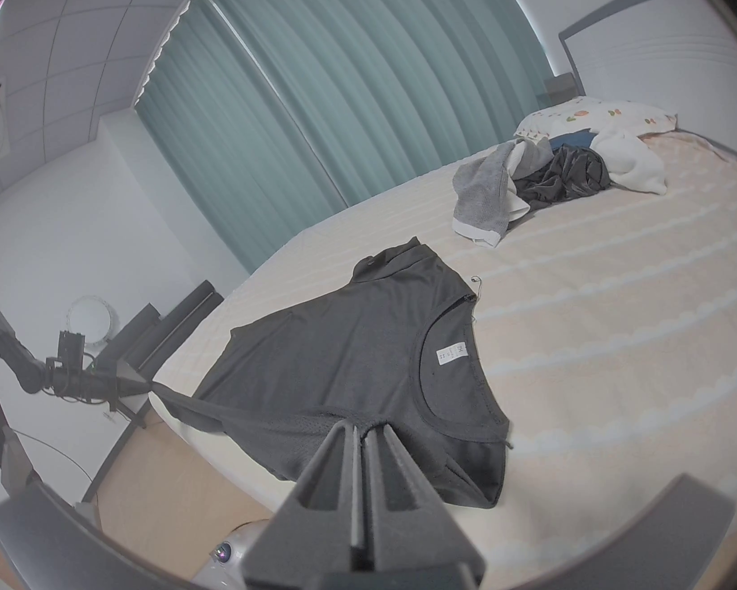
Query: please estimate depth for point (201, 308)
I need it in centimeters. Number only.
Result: 208.4
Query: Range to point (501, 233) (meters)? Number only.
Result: 0.357
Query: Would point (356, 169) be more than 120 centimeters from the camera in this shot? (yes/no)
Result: Yes.
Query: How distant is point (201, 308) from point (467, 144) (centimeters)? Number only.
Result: 275.6
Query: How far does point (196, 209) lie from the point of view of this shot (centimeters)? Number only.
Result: 214.2
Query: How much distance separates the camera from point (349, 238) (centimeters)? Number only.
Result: 81.0
